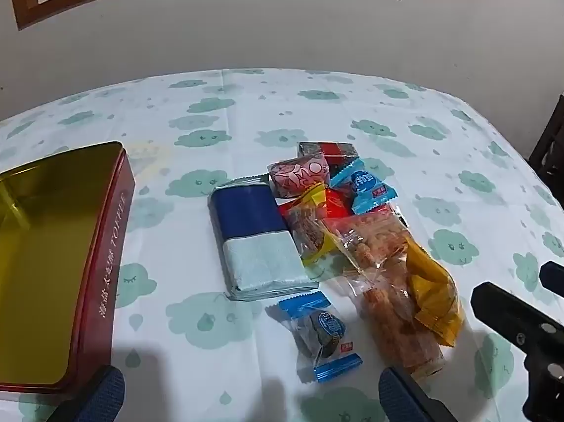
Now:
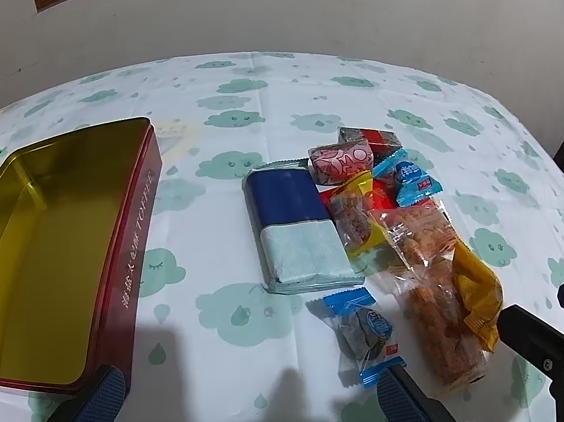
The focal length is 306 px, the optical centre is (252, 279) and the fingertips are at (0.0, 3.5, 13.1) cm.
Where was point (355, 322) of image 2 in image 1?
[309, 324]
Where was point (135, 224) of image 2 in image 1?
[109, 241]
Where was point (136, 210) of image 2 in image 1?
[111, 228]
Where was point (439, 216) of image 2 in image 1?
[394, 220]
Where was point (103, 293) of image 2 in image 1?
[81, 305]
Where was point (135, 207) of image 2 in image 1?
[109, 225]
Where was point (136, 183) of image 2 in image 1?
[110, 204]
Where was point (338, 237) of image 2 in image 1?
[295, 246]
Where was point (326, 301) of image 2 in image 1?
[281, 305]
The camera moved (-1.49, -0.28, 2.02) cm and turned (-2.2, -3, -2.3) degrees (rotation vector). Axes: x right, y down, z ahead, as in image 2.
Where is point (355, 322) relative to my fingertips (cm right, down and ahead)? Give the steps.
Match in image 1: (309, 324)
Lens distortion: too large to triangulate
Estimated depth ≈ 17.3 cm
Right of the camera ≈ 6.1 cm
Down from the camera ≈ 2.6 cm
Offset = (right, down, depth) - fingertips = (6.1, 2.6, 17.3) - (0.0, 3.5, 13.1) = (6.1, -0.9, 4.2) cm
If I closed now, would that point be between the fingertips? no
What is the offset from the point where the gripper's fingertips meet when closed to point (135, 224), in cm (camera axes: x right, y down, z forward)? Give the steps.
Match in image 1: (109, 241)
Lens distortion: too large to triangulate
Estimated depth ≈ 20.0 cm
Right of the camera ≈ -8.2 cm
Down from the camera ≈ -3.9 cm
Offset = (right, down, depth) - fingertips = (-8.2, -3.9, 20.0) - (0.0, 3.5, 13.1) = (-8.2, -7.4, 6.9) cm
If I closed now, would that point be between the fingertips? no
